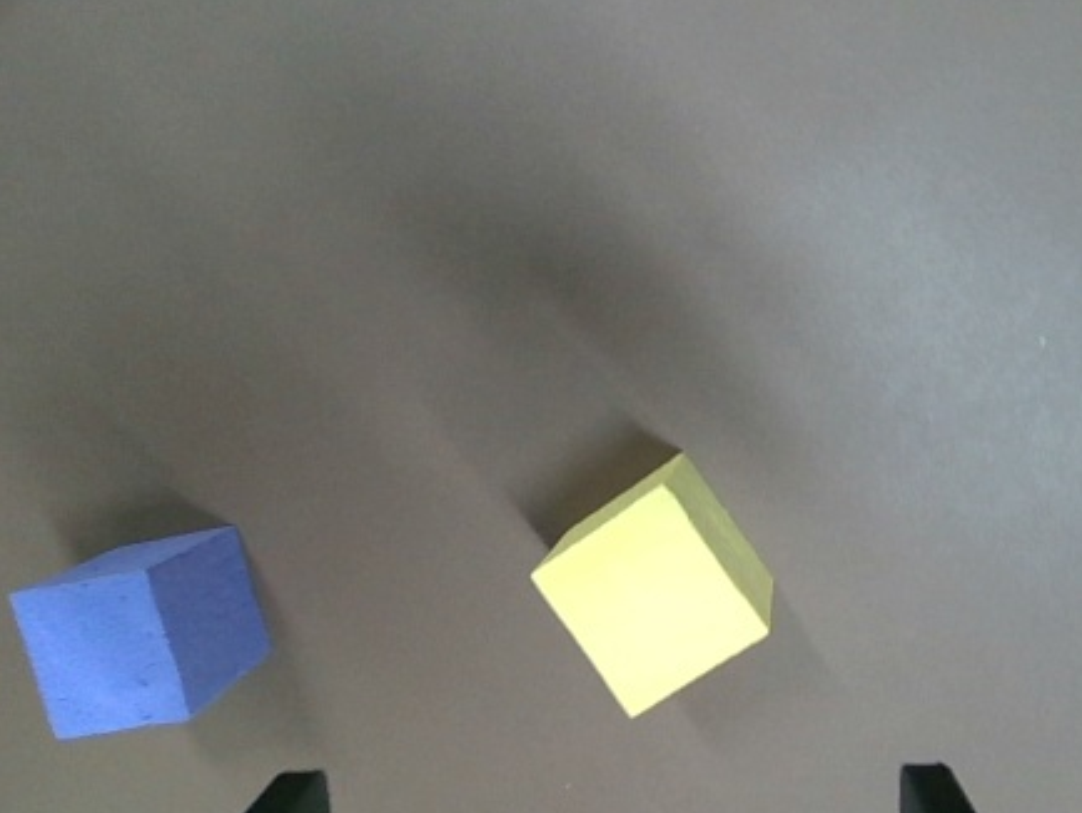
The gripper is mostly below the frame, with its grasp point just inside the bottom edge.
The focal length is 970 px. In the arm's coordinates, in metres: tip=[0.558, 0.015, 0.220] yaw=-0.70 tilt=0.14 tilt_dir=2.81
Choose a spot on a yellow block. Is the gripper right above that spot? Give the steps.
Yellow block: at (656, 584)
Going straight down, the gripper lands at: (722, 485)
Gap right in the picture ≈ -0.018 m
Gap up in the picture ≈ -0.022 m
Picture right, in the arm's axes = (cos(yaw), sin(yaw)) = (cos(-0.70), sin(-0.70)) = (0.765, -0.644)
Picture up, in the arm's axes = (-sin(yaw), cos(yaw)) = (0.644, 0.765)
Move = gap right × picture right + gap up × picture up = -0.018 × (0.765, -0.644) + (-0.022) × (0.644, 0.765) = (-0.028, -0.005) m
New position = tip + move = (0.558, 0.015) + (-0.028, -0.005) = (0.530, 0.010) m
Length of the move = √((-0.028)² + (-0.005)²) = 0.028 m
Lined up (within 0.02 m)? 0.028 ≥ 0.02, so no
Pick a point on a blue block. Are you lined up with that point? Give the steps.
Blue block: at (140, 634)
Going straight down, the gripper lands at: (722, 485)
Gap right in the picture ≈ -0.213 m
Gap up in the picture ≈ -0.048 m
Picture right, in the arm's axes = (cos(yaw), sin(yaw)) = (cos(-0.70), sin(-0.70)) = (0.765, -0.644)
Picture up, in the arm's axes = (-sin(yaw), cos(yaw)) = (0.644, 0.765)
Move = gap right × picture right + gap up × picture up = -0.213 × (0.765, -0.644) + (-0.048) × (0.644, 0.765) = (-0.194, 0.100) m
New position = tip + move = (0.558, 0.015) + (-0.194, 0.100) = (0.364, 0.115) m
Length of the move = √((-0.194)² + 0.100²) = 0.218 m
Lined up (within 0.02 m)? 0.218 ≥ 0.02, so no
